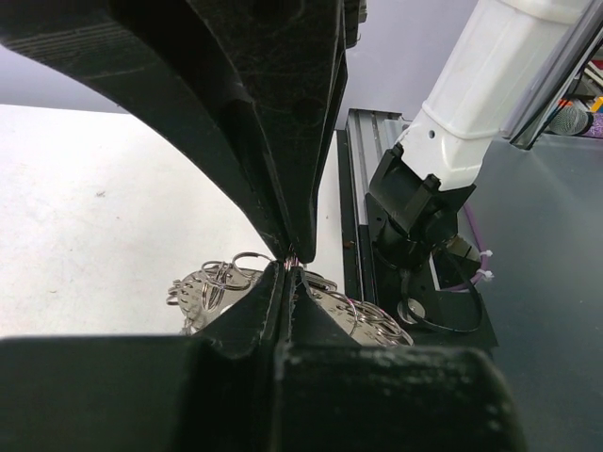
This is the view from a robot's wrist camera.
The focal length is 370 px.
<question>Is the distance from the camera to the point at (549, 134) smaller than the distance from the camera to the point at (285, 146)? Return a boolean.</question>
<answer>false</answer>
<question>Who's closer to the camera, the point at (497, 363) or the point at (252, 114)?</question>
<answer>the point at (252, 114)</answer>
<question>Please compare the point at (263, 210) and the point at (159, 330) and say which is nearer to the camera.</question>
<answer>the point at (263, 210)</answer>
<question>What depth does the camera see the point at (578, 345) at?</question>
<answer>about 40.0 cm</answer>
